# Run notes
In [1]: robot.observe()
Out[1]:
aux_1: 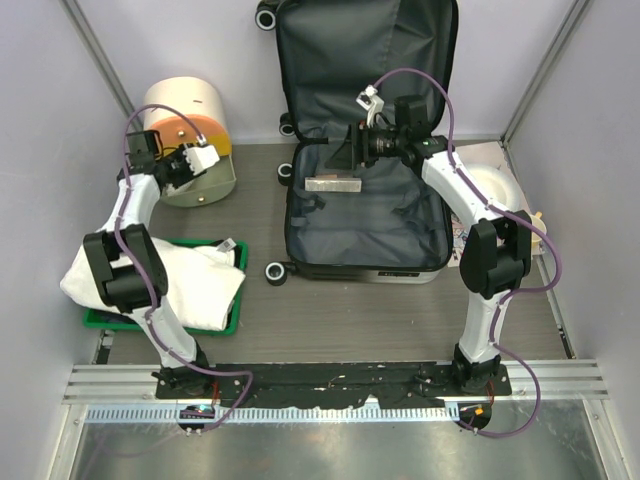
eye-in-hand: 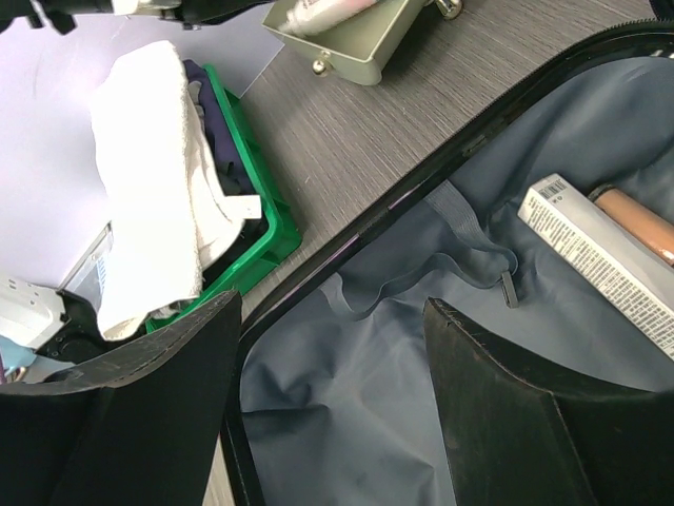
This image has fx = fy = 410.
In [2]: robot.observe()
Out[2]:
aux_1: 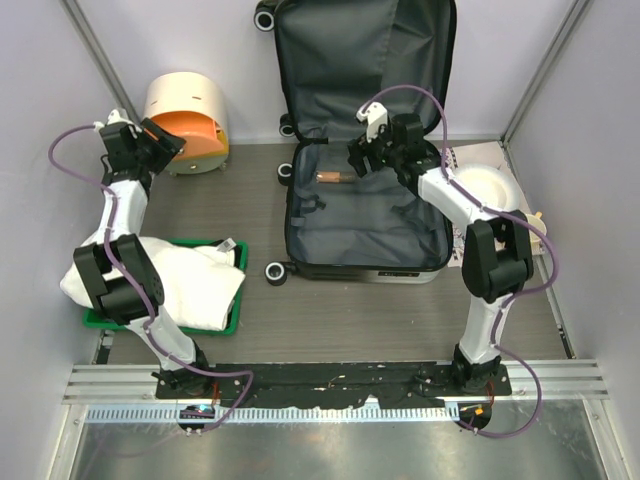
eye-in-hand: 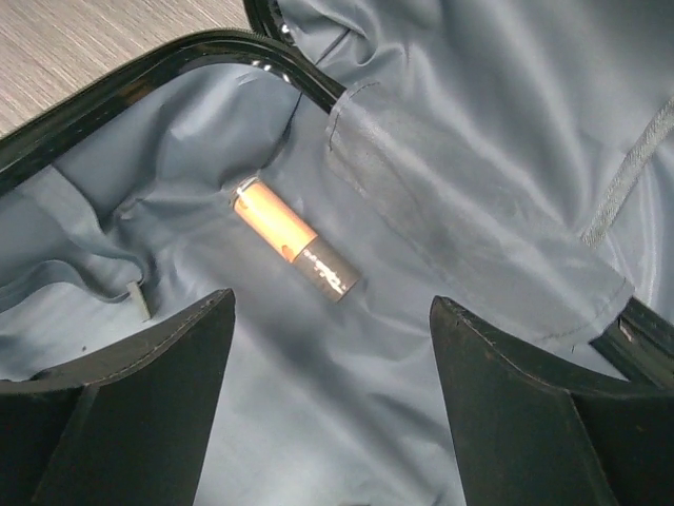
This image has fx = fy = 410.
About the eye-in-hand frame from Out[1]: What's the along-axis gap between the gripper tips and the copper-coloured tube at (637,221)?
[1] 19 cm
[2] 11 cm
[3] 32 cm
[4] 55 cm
[2] 11 cm
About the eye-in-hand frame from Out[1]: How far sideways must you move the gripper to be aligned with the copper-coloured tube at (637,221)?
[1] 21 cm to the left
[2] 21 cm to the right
[2] 21 cm to the right
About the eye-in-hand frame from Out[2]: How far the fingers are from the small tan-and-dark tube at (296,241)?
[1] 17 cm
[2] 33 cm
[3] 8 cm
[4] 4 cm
[1] 17 cm
